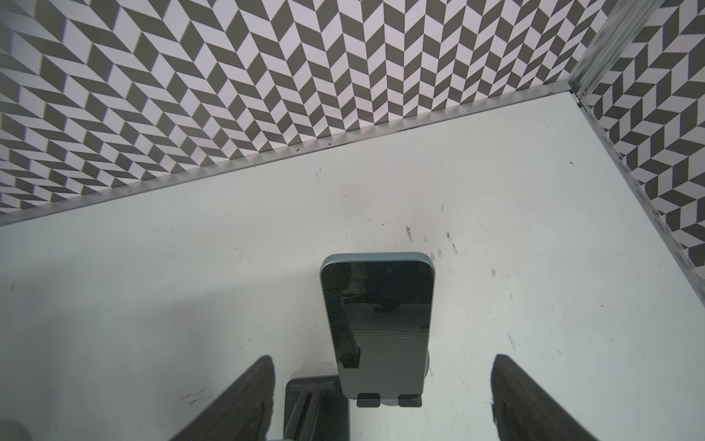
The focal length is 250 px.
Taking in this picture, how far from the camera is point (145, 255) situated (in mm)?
361

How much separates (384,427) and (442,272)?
171 millimetres

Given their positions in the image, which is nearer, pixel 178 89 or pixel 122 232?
pixel 178 89

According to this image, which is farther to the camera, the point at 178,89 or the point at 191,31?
the point at 178,89

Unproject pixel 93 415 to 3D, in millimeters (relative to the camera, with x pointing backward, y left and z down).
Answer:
(-291, 335, 201)

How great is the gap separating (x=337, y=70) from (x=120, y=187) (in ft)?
1.239

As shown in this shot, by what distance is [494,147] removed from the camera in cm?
37.0

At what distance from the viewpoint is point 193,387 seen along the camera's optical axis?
0.291 m

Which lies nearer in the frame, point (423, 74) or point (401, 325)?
point (401, 325)

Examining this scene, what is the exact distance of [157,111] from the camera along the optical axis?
1.003ft

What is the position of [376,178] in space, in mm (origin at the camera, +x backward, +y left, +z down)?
(-371, -3, -76)

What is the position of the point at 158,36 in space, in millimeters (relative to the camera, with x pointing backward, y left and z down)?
(-244, 214, -181)

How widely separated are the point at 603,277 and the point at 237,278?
0.457 metres

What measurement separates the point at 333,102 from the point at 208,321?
32.5cm

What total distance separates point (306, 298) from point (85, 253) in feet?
1.189

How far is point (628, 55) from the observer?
1.157ft

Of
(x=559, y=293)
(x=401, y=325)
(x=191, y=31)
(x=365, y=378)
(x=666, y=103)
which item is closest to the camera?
(x=401, y=325)

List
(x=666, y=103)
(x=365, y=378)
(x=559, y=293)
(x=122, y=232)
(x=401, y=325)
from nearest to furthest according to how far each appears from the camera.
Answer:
(x=401, y=325) → (x=365, y=378) → (x=559, y=293) → (x=666, y=103) → (x=122, y=232)

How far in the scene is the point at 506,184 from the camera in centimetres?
34.5

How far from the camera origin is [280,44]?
27.5cm

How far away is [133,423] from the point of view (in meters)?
0.284

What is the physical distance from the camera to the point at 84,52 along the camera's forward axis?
0.792ft

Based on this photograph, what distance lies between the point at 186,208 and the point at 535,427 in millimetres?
474
